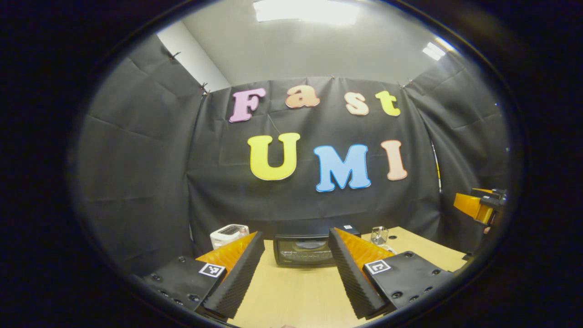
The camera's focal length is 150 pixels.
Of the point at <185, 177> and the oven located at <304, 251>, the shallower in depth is the oven located at <304, 251>.
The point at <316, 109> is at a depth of 98 centimetres.
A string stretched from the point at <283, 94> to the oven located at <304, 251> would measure 118 centimetres.
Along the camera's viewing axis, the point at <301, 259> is 50 centimetres out.
